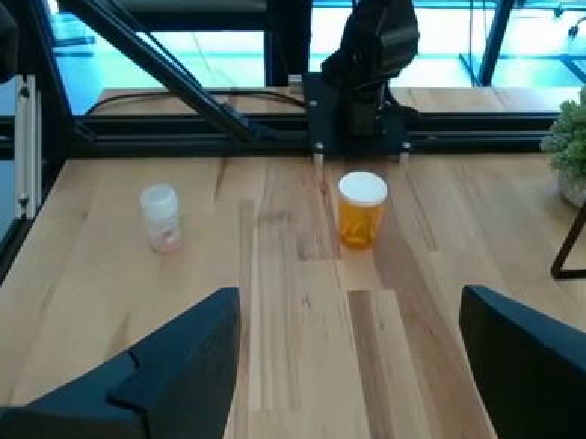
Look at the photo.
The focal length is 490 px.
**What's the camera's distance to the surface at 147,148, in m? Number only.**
0.604

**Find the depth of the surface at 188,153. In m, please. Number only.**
0.609

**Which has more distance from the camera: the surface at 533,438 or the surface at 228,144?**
surface at 228,144

